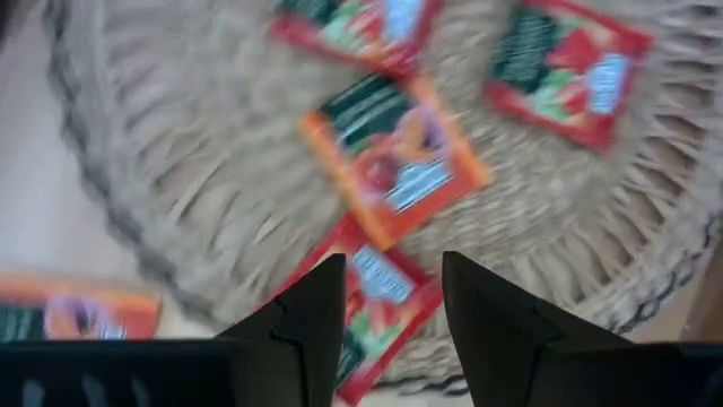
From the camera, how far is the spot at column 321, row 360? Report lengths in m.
around 0.073 m

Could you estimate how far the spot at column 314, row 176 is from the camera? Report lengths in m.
around 0.179 m

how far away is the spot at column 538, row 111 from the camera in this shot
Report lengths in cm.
around 18.7 cm

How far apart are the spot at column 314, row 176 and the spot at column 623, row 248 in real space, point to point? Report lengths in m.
around 0.168 m

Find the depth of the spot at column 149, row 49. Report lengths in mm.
around 177 mm

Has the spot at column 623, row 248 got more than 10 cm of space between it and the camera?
yes

